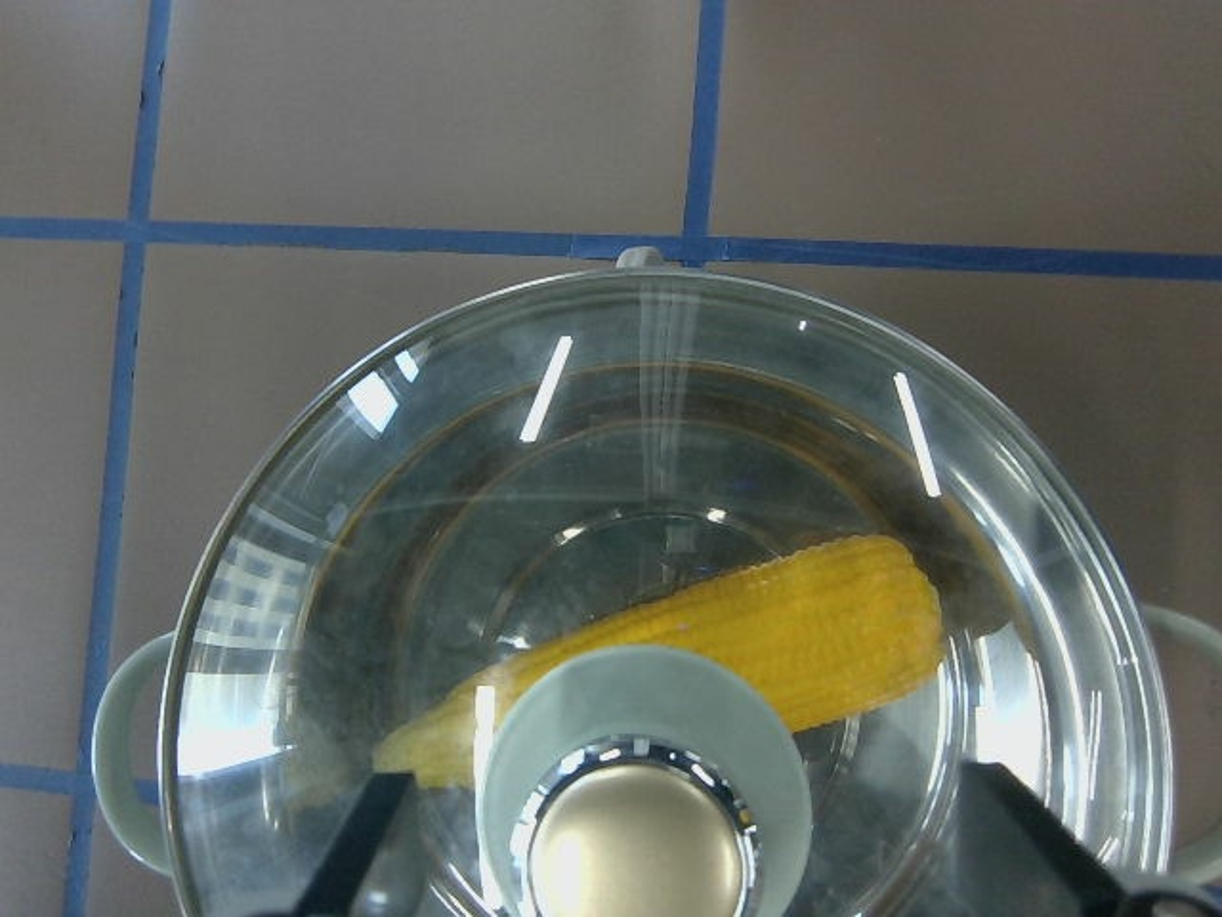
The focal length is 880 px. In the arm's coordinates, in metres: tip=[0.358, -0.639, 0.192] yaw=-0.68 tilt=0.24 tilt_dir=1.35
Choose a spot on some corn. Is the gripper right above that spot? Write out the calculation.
Corn: at (829, 629)
Where the gripper would land: (682, 784)
Offset right in the picture ≈ 0.038 m
Offset up in the picture ≈ 0.021 m
Picture right, in the arm's axes = (cos(yaw), sin(yaw)) = (cos(-0.68), sin(-0.68)) = (0.778, -0.629)
Picture up, in the arm's axes = (-sin(yaw), cos(yaw)) = (0.629, 0.778)
Move = offset right × picture right + offset up × picture up = 0.038 × (0.778, -0.629) + 0.021 × (0.629, 0.778) = (0.043, -0.008) m
Target = tip + move = (0.358, -0.639) + (0.043, -0.008) = (0.401, -0.647) m
Distance to move = √(0.043² + (-0.008)²) = 0.044 m
Lined up (within 0.02 m)? 0.044 ≥ 0.02, so no
